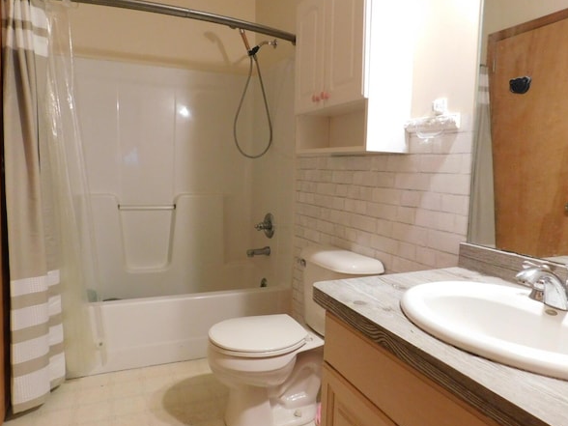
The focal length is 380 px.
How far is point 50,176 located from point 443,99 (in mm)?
1609

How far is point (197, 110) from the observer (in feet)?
8.97

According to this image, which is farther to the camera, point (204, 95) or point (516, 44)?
point (204, 95)

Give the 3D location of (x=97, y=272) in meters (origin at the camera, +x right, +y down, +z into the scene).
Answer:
(-0.94, 0.30, 1.90)

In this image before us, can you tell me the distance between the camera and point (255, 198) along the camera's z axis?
2876 millimetres

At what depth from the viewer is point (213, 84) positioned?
2752 mm

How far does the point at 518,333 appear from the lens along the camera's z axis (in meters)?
0.83

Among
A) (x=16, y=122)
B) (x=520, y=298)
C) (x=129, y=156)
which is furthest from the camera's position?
(x=129, y=156)

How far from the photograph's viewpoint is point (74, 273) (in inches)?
69.4

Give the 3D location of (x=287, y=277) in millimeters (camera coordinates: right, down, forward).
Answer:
(21, 395, 2314)

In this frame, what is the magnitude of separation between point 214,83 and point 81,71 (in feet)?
2.84

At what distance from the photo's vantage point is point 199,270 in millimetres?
2756

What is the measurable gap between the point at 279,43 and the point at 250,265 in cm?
157

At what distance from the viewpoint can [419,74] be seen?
1.33 metres

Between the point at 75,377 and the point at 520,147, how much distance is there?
214cm

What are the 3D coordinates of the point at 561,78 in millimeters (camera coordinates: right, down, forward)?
(698, -338, 942)

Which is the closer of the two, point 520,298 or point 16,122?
point 520,298

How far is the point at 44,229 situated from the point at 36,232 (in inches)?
2.5

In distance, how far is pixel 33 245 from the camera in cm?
156

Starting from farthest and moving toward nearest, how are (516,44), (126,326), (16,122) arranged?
(126,326)
(16,122)
(516,44)

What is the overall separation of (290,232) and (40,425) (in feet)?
4.83

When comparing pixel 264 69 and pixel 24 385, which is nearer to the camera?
pixel 24 385

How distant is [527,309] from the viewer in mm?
823
